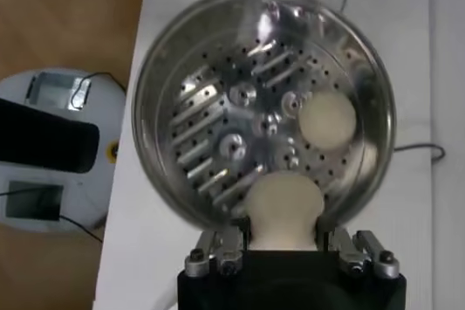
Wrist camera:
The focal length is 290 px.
The tray baozi has a width of 7.3 centimetres.
From where the picture was taken, the tray baozi is about 36.0 centimetres away.
The camera sees the steamer at a depth of 37.9 centimetres.
